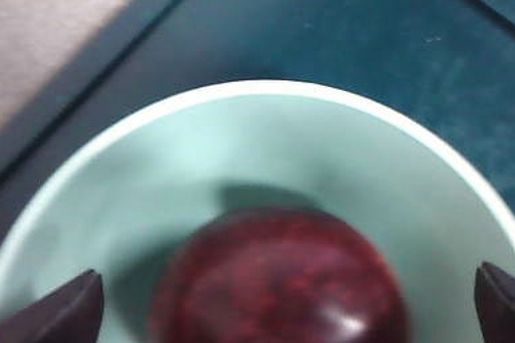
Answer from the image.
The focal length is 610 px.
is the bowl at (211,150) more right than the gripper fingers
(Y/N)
N

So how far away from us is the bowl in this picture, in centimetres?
15.8

